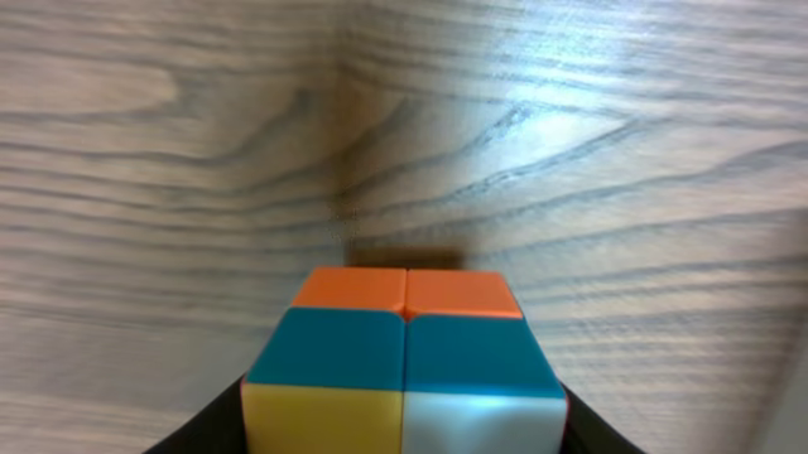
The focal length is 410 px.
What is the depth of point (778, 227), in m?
0.124
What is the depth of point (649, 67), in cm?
11.3
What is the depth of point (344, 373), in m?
0.065
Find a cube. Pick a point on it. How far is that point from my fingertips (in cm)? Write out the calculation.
Where the fingertips would meet: at (401, 373), depth ≈ 9.5 cm
Cube: at (484, 391), depth ≈ 6.4 cm
Forward = object depth - fingertip depth = 6.4 - 9.5 = -3.1 cm
Right of the fingertips ≈ 1.3 cm
Down from the fingertips ≈ -0.8 cm
Total distance = √(forward² + right² + down²) = √((-3.1)² + 1.3² + (-0.8)²) = 3.5 cm
